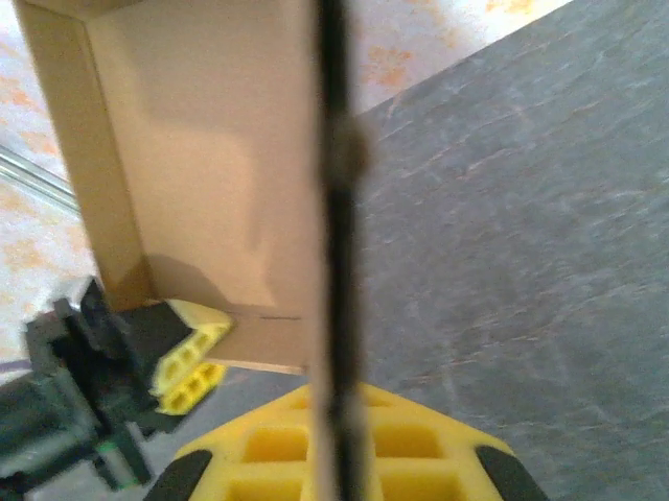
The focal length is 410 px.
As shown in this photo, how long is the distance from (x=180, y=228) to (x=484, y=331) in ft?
0.69

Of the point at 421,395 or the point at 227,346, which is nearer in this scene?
the point at 227,346

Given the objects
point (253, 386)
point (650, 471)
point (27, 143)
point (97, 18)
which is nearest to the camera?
point (650, 471)

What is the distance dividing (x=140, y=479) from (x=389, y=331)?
187mm

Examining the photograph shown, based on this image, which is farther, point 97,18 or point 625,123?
point 625,123

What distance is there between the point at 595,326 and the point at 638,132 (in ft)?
0.45

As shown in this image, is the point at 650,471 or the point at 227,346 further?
the point at 227,346

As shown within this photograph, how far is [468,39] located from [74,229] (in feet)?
2.24

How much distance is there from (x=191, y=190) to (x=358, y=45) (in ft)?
0.90

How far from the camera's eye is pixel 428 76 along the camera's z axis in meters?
0.45

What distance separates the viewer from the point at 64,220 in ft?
2.28

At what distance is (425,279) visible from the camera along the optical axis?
32.0 cm

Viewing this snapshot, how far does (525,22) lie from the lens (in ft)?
1.27

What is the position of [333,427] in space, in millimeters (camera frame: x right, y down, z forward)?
(-1, 31, 70)

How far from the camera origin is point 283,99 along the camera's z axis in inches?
8.35

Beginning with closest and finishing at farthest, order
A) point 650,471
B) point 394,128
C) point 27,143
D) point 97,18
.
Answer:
point 650,471 < point 97,18 < point 394,128 < point 27,143

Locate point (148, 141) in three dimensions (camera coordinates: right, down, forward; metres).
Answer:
(-0.113, -0.063, 0.242)

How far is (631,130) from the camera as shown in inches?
10.70

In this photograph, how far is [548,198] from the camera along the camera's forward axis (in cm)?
28.7

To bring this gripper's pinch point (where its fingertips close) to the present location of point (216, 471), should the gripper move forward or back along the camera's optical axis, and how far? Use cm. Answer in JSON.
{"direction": "back", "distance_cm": 3.5}

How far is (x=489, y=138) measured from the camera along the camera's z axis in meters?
0.35

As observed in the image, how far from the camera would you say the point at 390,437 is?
72 mm

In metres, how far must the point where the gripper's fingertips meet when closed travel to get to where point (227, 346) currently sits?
0.17

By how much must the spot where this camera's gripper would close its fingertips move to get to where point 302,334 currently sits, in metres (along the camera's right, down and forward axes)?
(-0.022, 0.018, 0.153)

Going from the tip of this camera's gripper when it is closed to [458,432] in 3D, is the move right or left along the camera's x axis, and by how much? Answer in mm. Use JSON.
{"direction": "right", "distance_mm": 20}

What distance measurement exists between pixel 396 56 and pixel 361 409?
42.9 centimetres

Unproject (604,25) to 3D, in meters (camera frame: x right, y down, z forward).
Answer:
(0.215, -0.180, 0.328)
